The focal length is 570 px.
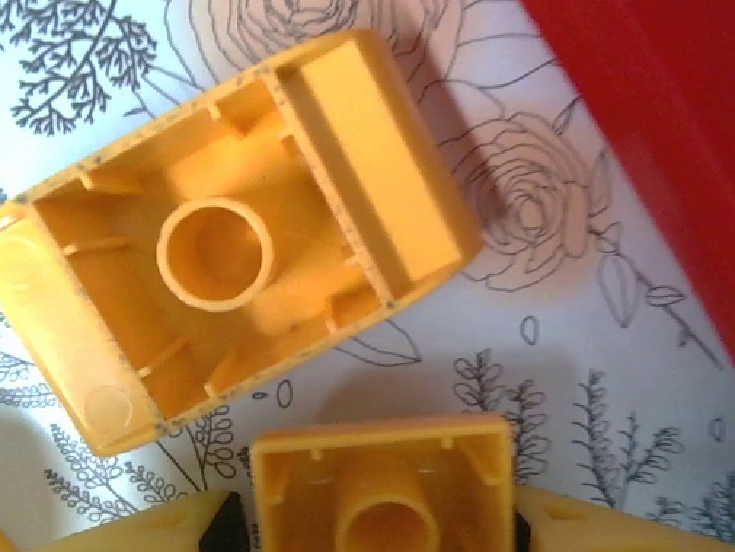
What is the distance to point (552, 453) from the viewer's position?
94 mm

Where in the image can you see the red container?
(703, 139)

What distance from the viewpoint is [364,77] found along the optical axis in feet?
0.219

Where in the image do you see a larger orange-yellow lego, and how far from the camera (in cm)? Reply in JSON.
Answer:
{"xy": [229, 262], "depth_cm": 7.8}

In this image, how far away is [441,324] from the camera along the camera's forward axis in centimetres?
9.0

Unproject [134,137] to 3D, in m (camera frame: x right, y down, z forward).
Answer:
(-0.027, -0.016, 0.065)

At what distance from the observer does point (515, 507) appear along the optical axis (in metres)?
0.080

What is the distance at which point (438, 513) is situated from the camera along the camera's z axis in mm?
79

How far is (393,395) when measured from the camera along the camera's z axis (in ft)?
0.298

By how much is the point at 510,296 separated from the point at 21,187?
0.250 feet

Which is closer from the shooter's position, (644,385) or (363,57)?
(363,57)

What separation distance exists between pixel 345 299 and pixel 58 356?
0.120 feet

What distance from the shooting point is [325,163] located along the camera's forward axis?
66mm

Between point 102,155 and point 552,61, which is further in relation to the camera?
point 552,61

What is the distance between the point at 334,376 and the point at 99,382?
35 millimetres

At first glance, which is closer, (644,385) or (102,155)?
(102,155)

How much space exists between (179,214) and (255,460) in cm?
3.1

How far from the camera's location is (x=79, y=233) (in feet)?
0.223

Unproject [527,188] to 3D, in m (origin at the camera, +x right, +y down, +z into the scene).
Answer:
(0.025, -0.013, 0.089)
